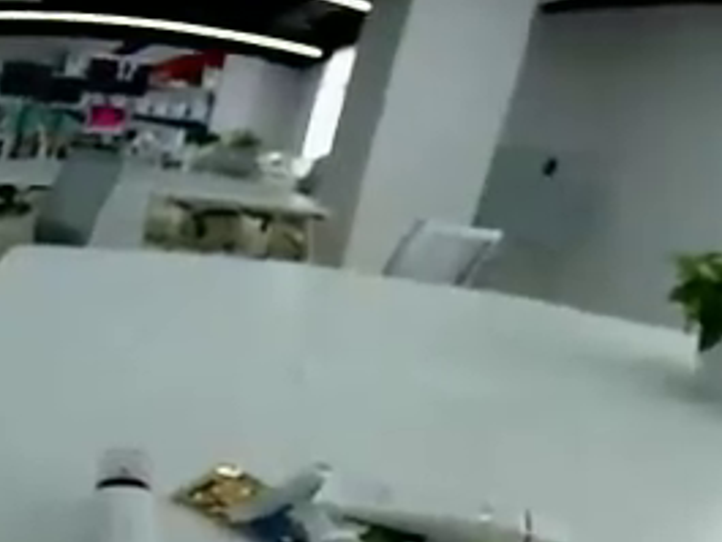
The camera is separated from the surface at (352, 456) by 47.8 cm.
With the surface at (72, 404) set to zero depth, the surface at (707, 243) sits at 199.7 cm.
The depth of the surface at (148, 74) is 466.9 cm.
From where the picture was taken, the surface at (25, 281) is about 79.2 cm away.
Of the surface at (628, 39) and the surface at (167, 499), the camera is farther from the surface at (628, 39).
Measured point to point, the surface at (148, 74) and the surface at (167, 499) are 503.3 cm apart.
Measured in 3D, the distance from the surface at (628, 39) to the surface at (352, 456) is 342.2 cm.
